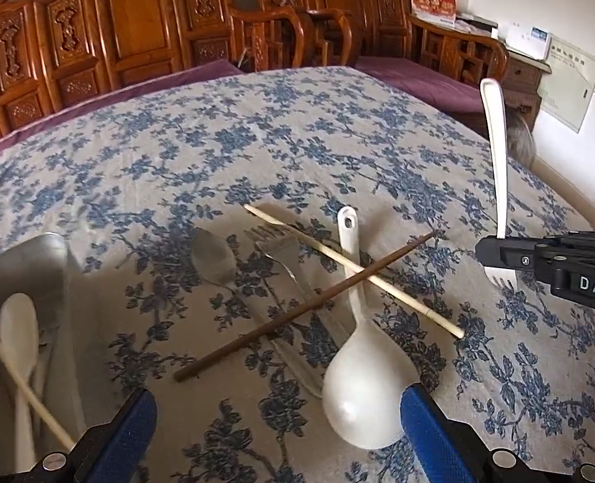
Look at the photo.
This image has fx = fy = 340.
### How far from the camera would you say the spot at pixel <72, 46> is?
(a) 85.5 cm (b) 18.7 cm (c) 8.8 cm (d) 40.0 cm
a

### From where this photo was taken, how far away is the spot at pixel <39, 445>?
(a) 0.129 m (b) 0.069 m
a

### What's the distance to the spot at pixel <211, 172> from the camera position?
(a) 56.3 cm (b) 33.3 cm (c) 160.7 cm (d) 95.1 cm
b

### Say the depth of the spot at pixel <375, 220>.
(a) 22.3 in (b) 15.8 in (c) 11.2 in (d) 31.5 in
c

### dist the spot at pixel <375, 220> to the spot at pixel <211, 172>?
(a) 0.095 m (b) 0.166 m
b

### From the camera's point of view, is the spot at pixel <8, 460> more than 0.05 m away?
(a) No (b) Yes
b

